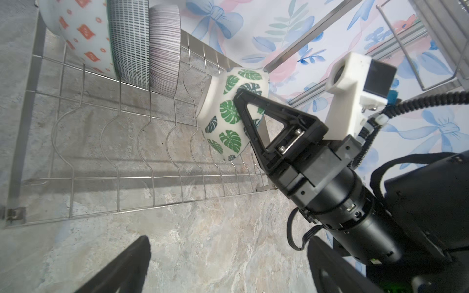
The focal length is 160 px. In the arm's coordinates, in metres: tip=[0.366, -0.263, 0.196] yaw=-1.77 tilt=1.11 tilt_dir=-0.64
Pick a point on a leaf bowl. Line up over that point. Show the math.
Leaf bowl: at (226, 121)
Going straight down, the gripper lands at: (139, 243)
Error right in the picture ≈ 0.021 m
Error up in the picture ≈ 0.108 m
Picture right, in the arm's axes = (cos(yaw), sin(yaw)) = (cos(-1.77), sin(-1.77)) = (-0.198, -0.980)
Picture up, in the arm's axes = (-sin(yaw), cos(yaw)) = (0.980, -0.198)
Move = error right * picture right + error up * picture up = 0.021 * (-0.198, -0.980) + 0.108 * (0.980, -0.198) = (0.102, -0.042) m
New position = tip + move = (0.366, -0.263) + (0.102, -0.042) = (0.468, -0.305) m
Distance to move = sqrt(0.102^2 + (-0.042)^2) = 0.110 m
Lined up already (within 0.02 m)? 0.110 >= 0.02, so no
